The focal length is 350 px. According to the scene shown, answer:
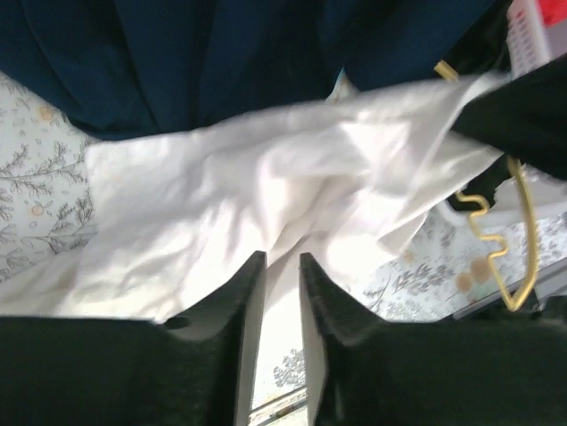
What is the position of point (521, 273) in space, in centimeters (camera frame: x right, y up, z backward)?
(38.4, -9.7, -54.8)

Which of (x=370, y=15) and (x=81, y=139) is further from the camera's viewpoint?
(x=81, y=139)

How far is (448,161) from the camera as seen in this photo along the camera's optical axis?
0.228 metres

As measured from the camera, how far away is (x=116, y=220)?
34.5 cm

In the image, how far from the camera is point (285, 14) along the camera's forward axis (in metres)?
0.248

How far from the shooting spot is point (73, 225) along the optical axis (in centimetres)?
33.2

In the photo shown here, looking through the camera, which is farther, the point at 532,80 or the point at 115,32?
the point at 115,32

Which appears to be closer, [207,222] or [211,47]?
[211,47]

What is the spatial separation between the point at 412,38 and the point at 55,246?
341 millimetres

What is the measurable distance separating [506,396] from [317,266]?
0.097 metres

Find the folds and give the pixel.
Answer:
(266, 185)

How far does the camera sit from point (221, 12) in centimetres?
24.0

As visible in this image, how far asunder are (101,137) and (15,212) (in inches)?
4.04

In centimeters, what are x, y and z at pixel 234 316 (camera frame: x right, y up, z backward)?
(-1.1, -2.4, -8.2)

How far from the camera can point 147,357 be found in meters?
0.037

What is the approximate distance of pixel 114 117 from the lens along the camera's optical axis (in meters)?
0.333

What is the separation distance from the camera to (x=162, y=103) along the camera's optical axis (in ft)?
1.096

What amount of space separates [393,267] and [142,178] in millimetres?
326
